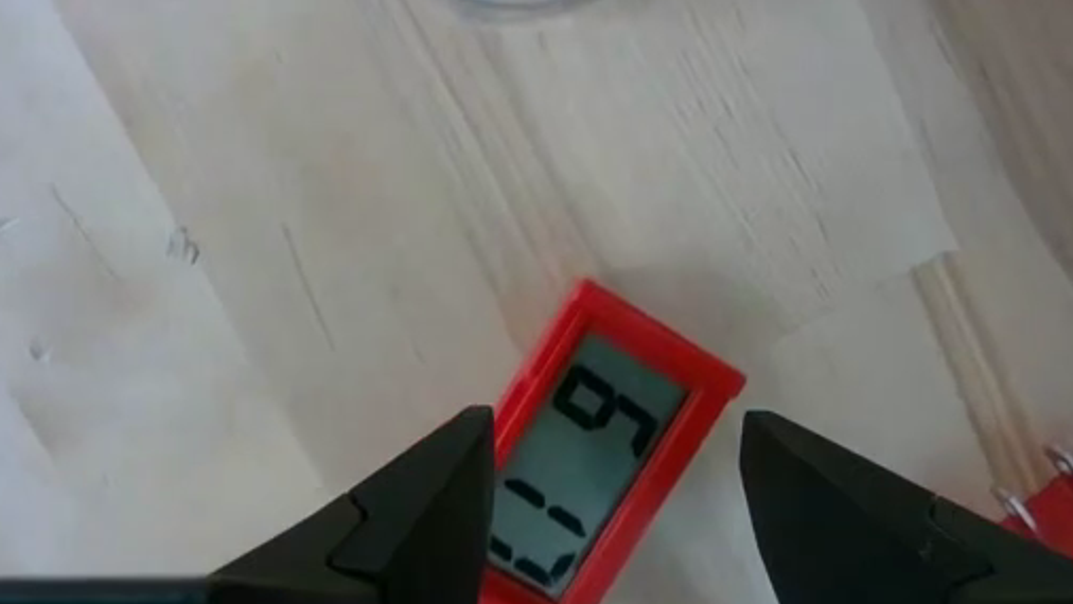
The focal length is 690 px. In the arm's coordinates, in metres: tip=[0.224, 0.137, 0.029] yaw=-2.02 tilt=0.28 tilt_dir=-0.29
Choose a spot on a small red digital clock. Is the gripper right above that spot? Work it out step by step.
Small red digital clock: pixel (616, 397)
Going straight down, the gripper lands at: (625, 423)
Offset right in the image: about -0.001 m
Offset up in the image: about 0.005 m
Image right, in the arm's axes = (cos(yaw), sin(yaw)) = (cos(-2.02), sin(-2.02)) = (-0.434, -0.901)
Image up, in the arm's axes = (-sin(yaw), cos(yaw)) = (0.901, -0.434)
Move = offset right * image right + offset up * image up = -0.001 * (-0.434, -0.901) + 0.005 * (0.901, -0.434) = (0.005, -0.001) m
New position = tip + move = (0.224, 0.137) + (0.005, -0.001) = (0.229, 0.136) m
Distance to move = sqrt(0.005^2 + (-0.001)^2) = 0.005 m
Lined up (within 0.02 m)? 0.005 < 0.02, so yes
